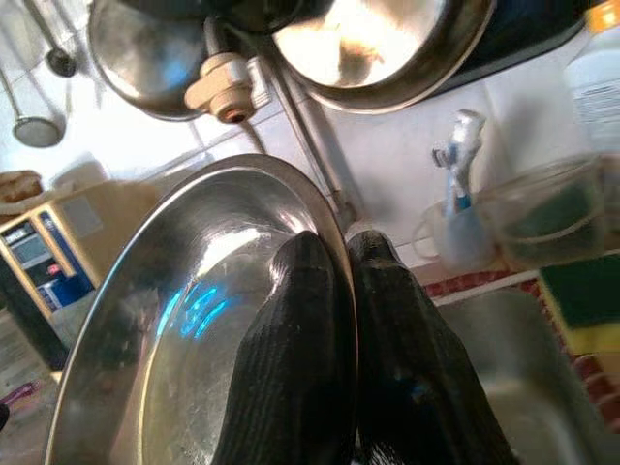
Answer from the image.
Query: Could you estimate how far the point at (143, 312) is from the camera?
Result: Around 19.3 cm.
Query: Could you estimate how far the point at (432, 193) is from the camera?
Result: Around 51.3 cm.
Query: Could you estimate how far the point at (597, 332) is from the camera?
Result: Around 28.3 cm.
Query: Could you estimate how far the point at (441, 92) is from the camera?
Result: Around 46.4 cm.
